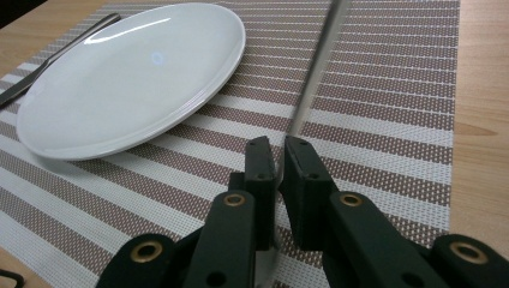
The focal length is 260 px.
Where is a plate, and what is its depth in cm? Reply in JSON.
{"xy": [132, 75], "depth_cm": 23.7}
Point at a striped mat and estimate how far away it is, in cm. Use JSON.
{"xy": [384, 90], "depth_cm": 16.3}
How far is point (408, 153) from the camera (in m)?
0.134
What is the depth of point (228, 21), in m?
0.234
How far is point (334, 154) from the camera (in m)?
0.143
